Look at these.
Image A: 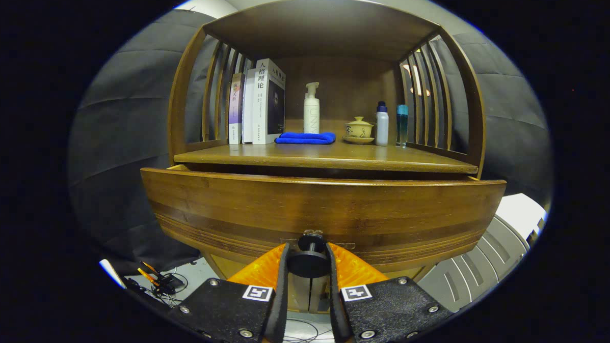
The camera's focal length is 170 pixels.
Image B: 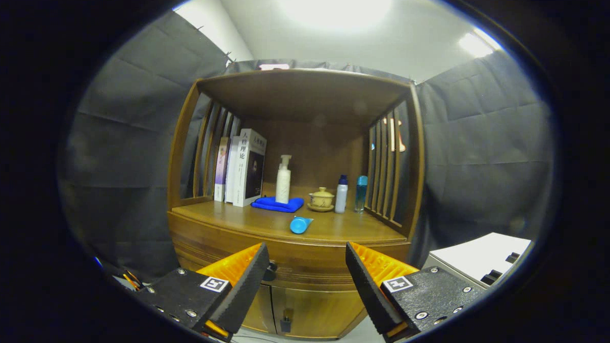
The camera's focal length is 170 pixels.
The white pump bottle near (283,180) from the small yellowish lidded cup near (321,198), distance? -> 0.141 m
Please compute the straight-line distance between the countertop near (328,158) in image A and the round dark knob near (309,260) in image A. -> 0.139 m
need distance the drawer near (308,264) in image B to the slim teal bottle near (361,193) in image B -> 0.344 m
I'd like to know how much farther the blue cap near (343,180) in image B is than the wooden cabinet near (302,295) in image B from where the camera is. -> 0.261 m
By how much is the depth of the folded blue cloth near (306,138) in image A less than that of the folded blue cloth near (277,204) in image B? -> 0.079 m
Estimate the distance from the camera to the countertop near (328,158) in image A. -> 0.207 m
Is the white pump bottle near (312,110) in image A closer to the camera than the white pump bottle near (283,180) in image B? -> yes
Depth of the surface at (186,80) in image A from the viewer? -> 0.215 m
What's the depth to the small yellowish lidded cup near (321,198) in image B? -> 0.508 m
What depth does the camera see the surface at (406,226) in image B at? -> 0.274 m
